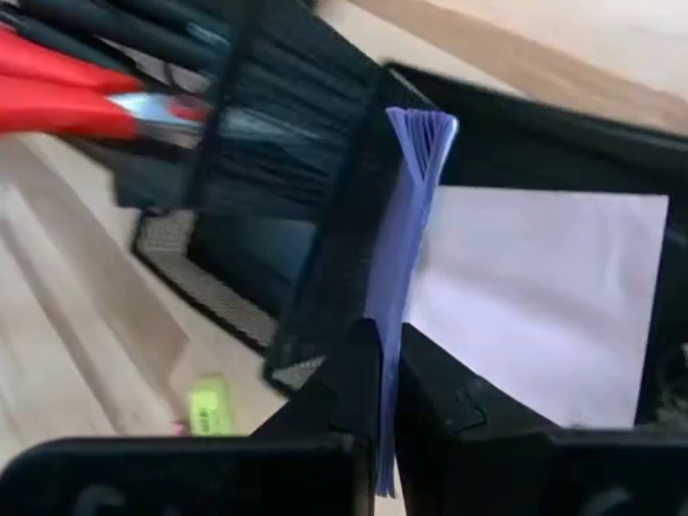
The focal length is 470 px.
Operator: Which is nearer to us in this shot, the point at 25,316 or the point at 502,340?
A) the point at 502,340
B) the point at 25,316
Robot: A) the point at 502,340
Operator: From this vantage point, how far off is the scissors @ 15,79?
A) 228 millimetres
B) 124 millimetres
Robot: B) 124 millimetres
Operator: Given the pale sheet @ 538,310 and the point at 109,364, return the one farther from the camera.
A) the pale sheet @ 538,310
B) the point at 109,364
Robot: B) the point at 109,364
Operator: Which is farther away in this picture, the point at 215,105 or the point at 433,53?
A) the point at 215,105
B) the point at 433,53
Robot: B) the point at 433,53
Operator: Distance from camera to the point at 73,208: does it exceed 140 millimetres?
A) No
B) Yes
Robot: B) Yes
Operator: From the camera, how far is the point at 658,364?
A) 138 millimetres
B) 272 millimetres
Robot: A) 138 millimetres
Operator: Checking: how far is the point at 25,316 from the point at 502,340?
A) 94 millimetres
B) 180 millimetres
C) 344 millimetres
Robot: C) 344 millimetres
